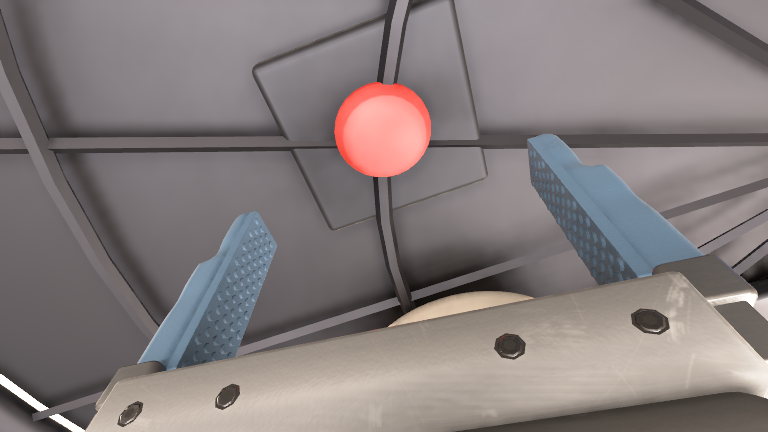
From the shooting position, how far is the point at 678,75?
211 millimetres

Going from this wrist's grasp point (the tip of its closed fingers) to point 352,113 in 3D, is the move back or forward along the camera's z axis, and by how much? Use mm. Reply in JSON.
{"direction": "forward", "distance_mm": 23}

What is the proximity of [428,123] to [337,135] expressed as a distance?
0.151 feet

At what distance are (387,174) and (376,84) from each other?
0.04 m

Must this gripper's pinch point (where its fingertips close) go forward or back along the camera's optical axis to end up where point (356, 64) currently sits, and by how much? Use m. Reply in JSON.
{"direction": "forward", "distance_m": 0.023}

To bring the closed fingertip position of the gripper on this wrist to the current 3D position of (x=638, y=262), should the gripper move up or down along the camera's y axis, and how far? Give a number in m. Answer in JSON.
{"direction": "down", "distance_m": 0.018}

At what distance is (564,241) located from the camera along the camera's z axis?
26.6 centimetres

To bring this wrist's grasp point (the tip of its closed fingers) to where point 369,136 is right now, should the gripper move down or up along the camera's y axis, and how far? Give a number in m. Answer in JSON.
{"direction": "up", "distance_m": 0.030}

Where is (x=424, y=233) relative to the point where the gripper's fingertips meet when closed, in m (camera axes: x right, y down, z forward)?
(0.024, 0.020, 0.095)

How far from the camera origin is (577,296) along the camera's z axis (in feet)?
0.21

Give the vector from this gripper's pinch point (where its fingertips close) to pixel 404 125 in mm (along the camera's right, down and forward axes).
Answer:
(7, -35, 25)

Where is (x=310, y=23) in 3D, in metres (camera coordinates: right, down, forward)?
(-0.035, -0.092, 0.178)

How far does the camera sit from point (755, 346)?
61 millimetres

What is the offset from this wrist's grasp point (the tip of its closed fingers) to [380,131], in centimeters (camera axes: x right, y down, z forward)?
(-0.4, -3.3, 2.5)

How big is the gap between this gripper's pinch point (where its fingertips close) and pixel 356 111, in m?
0.05

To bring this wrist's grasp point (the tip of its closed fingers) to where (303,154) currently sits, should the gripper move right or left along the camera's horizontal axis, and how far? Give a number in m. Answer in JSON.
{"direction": "left", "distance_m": 0.045}

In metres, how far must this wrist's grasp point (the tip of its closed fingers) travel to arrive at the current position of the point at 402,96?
0.05

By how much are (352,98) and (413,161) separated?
0.142 feet

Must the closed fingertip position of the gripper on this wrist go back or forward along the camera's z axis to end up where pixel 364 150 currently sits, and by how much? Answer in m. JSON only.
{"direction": "forward", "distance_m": 0.029}

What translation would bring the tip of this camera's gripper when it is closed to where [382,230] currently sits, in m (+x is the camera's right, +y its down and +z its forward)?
(-0.004, 0.017, 0.068)
